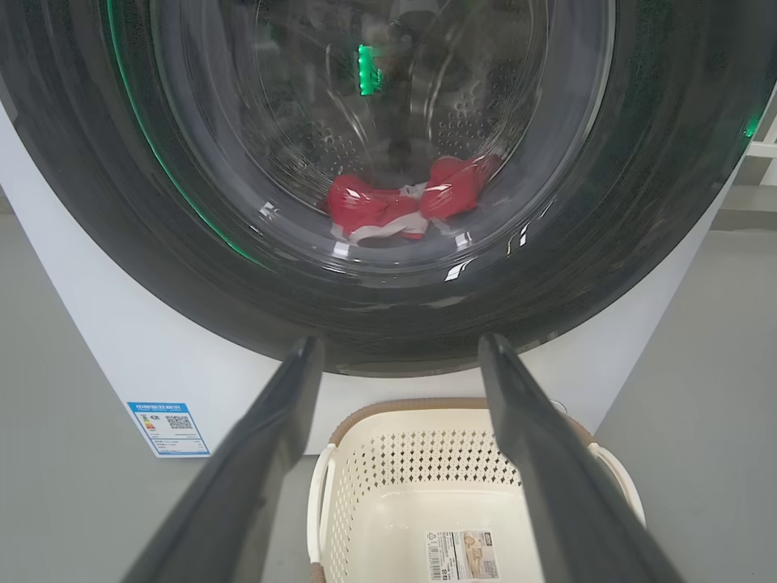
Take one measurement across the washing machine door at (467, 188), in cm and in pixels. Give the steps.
True span ≈ 44.2 cm
Endpoints: (52, 188), (723, 188)
Span in pixels = 723 − 52 = 671 px
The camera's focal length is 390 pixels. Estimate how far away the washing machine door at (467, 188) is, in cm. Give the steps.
Distance = focal length × true span ÷ span in pixels = 390 × 44.2 ÷ 671 = 25.7 cm
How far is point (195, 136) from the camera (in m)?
0.290
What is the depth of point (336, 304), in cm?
34.1
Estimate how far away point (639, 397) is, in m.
0.631
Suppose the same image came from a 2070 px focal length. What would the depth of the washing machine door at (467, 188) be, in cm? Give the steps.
Distance = focal length × true span ÷ span in pixels = 2070 × 44.2 ÷ 671 = 136.4 cm
